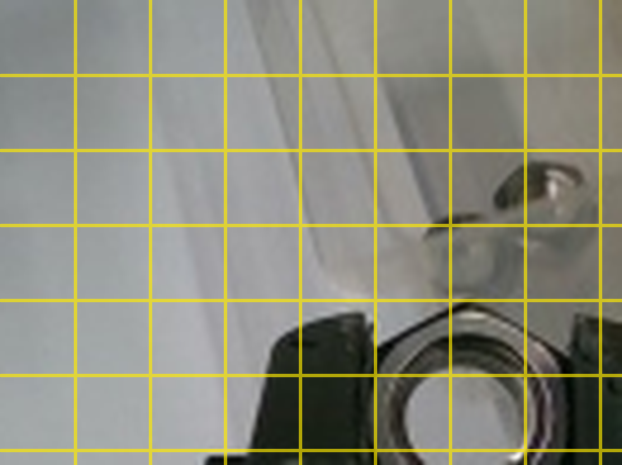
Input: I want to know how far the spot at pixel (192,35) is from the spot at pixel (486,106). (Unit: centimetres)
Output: 9.5cm
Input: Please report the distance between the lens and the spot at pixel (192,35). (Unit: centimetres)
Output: 32.5cm
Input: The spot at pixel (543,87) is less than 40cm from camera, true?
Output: yes
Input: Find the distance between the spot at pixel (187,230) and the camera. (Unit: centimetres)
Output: 29.1cm
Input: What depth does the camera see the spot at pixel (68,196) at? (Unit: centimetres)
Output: 30.4cm
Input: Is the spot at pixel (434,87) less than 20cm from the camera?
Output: no
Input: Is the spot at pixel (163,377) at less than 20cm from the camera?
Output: no
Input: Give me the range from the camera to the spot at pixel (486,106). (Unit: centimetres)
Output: 28.9cm
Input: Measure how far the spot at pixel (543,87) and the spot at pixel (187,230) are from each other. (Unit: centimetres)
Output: 10.6cm
